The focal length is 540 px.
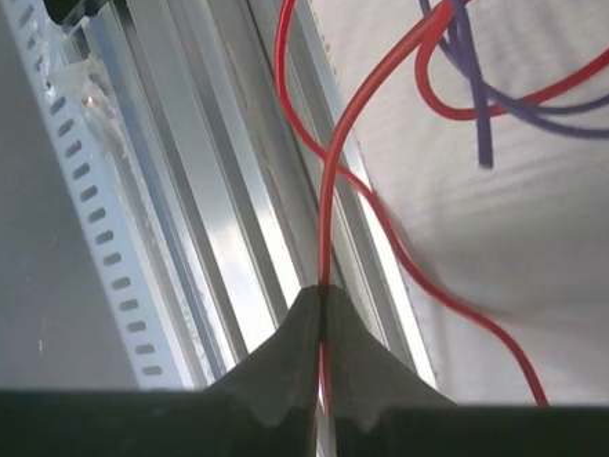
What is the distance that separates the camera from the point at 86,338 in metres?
0.296

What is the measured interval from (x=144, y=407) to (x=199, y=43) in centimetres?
17.8

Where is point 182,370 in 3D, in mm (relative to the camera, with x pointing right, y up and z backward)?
(-54, -64, -242)

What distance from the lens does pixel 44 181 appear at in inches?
11.32

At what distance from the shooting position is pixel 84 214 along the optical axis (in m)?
0.268

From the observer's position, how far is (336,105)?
16.4cm

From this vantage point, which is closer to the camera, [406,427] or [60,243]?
[406,427]

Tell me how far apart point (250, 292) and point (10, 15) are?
19.0 cm

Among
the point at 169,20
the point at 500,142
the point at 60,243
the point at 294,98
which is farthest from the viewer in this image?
the point at 60,243

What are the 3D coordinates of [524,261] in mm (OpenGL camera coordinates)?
(57, -9, -136)

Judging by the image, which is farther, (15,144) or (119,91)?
(15,144)

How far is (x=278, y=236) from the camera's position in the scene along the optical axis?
0.188 meters

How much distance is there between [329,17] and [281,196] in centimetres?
6.0

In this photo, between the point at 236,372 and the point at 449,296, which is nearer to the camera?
the point at 236,372

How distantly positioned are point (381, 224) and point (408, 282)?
0.063ft

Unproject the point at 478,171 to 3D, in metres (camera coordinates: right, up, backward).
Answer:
(0.045, 0.015, -0.139)

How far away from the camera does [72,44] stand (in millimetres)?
239

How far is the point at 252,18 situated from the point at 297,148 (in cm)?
4.5

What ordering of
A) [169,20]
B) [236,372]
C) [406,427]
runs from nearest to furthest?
[406,427]
[236,372]
[169,20]

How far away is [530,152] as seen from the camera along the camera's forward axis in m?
0.130

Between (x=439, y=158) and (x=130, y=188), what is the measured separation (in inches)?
5.71

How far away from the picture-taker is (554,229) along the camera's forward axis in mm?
130

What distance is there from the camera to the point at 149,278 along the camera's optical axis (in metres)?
0.243
